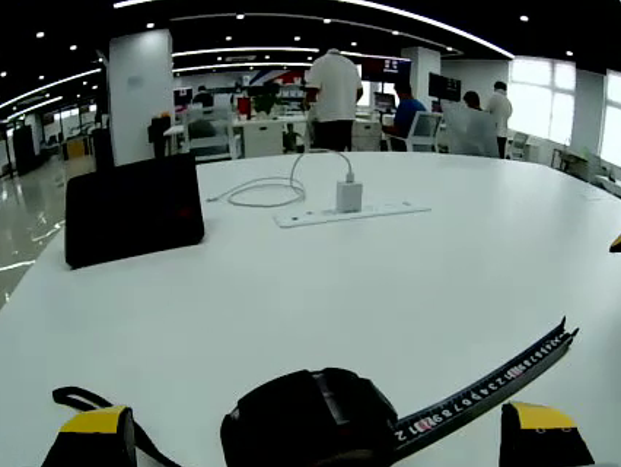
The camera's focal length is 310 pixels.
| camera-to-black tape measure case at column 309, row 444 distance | 0.3 feet. |
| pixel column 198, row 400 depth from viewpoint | 0.6 feet. |
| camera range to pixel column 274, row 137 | 10.7 feet. |
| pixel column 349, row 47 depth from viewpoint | 20.4 feet. |
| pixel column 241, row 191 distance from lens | 2.2 feet. |
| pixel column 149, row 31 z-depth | 13.8 feet. |
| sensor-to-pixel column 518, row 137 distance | 15.2 feet. |
